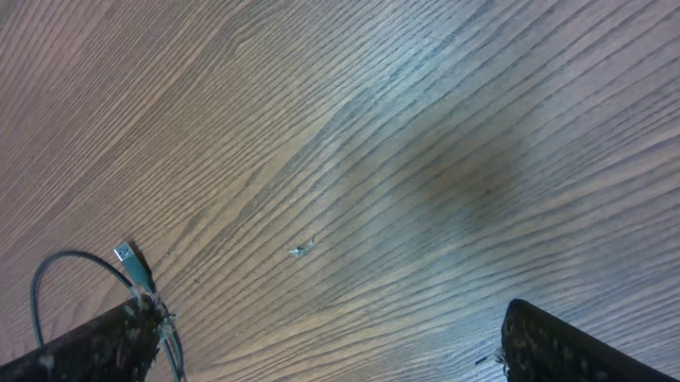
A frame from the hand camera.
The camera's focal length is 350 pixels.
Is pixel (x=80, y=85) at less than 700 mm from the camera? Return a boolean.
true

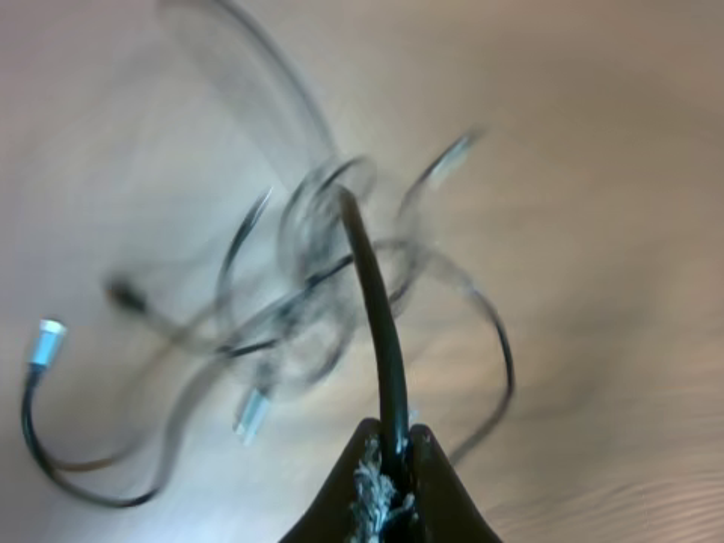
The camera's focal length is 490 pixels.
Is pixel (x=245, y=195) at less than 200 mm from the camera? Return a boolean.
false

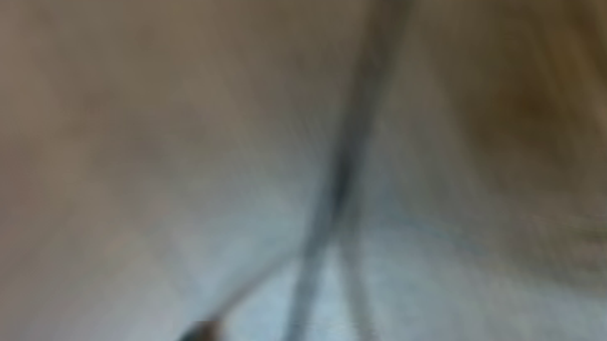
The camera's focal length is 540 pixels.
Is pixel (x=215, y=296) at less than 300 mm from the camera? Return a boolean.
true

